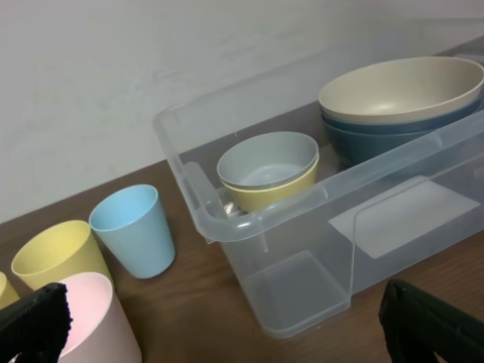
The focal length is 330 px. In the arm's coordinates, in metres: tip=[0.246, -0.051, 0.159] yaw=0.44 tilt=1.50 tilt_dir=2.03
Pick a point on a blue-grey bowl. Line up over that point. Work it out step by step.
Blue-grey bowl: pixel (413, 125)
Spot straight below the gripper: below the picture
Error right in the picture ~ 0.172 m
Error up in the picture ~ 0.232 m
Picture right, in the arm's axes = (cos(yaw), sin(yaw)) = (cos(0.44), sin(0.44)) = (0.905, 0.426)
Picture up, in the arm's axes = (-sin(yaw), cos(yaw)) = (-0.426, 0.905)
Move = error right * picture right + error up * picture up = 0.172 * (0.905, 0.426) + 0.232 * (-0.426, 0.905) = (0.057, 0.283) m
Goal = tip + move = (0.246, -0.051) + (0.057, 0.283) = (0.303, 0.232) m
Length of the move = sqrt(0.057**2 + 0.283**2) = 0.289 m
Lined up before moving (within 0.02 m)? 0.289 >= 0.02, so no
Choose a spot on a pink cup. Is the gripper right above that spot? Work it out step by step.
Pink cup: pixel (102, 342)
Spot straight below the gripper: below the picture
Error right in the picture ~ -0.107 m
Error up in the picture ~ 0.068 m
Picture right, in the arm's axes = (cos(yaw), sin(yaw)) = (cos(0.44), sin(0.44)) = (0.905, 0.426)
Picture up, in the arm's axes = (-sin(yaw), cos(yaw)) = (-0.426, 0.905)
Move = error right * picture right + error up * picture up = -0.107 * (0.905, 0.426) + 0.068 * (-0.426, 0.905) = (-0.126, 0.016) m
Goal = tip + move = (0.246, -0.051) + (-0.126, 0.016) = (0.120, -0.035) m
Length of the move = sqrt((-0.126)**2 + 0.016**2) = 0.127 m
Lined up (within 0.02 m)? 0.127 >= 0.02, so no
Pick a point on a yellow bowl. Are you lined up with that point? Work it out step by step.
Yellow bowl: pixel (252, 200)
Spot straight below the gripper: below the picture
Error right in the picture ~ 0.005 m
Error up in the picture ~ 0.233 m
Picture right, in the arm's axes = (cos(yaw), sin(yaw)) = (cos(0.44), sin(0.44)) = (0.905, 0.426)
Picture up, in the arm's axes = (-sin(yaw), cos(yaw)) = (-0.426, 0.905)
Move = error right * picture right + error up * picture up = 0.005 * (0.905, 0.426) + 0.233 * (-0.426, 0.905) = (-0.095, 0.213) m
Goal = tip + move = (0.246, -0.051) + (-0.095, 0.213) = (0.151, 0.162) m
Length of the move = sqrt((-0.095)**2 + 0.213**2) = 0.233 m
Lined up (within 0.02 m)? 0.233 >= 0.02, so no
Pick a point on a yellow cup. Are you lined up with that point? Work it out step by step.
Yellow cup: pixel (55, 242)
Spot straight below the gripper: below the picture
Error right in the picture ~ -0.206 m
Error up in the picture ~ 0.200 m
Picture right, in the arm's axes = (cos(yaw), sin(yaw)) = (cos(0.44), sin(0.44)) = (0.905, 0.426)
Picture up, in the arm's axes = (-sin(yaw), cos(yaw)) = (-0.426, 0.905)
Move = error right * picture right + error up * picture up = -0.206 * (0.905, 0.426) + 0.200 * (-0.426, 0.905) = (-0.272, 0.093) m
Goal = tip + move = (0.246, -0.051) + (-0.272, 0.093) = (-0.026, 0.042) m
Length of the move = sqrt((-0.272)**2 + 0.093**2) = 0.287 m
Lined up (within 0.02 m)? 0.287 >= 0.02, so no
